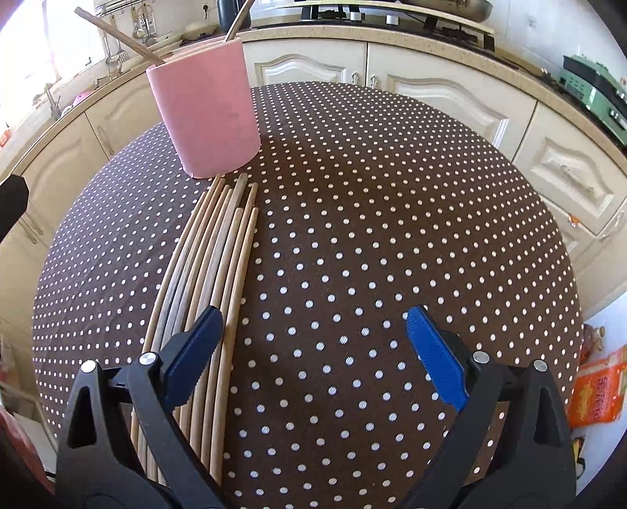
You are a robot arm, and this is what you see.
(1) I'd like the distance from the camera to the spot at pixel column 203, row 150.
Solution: About 17.3 cm from the camera.
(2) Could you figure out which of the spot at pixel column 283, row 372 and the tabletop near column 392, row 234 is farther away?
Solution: The more distant is the tabletop near column 392, row 234.
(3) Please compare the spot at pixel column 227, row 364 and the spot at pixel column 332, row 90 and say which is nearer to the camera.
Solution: The spot at pixel column 227, row 364 is in front.
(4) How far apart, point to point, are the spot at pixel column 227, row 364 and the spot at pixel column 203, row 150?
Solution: Straight line: 15.9 cm.
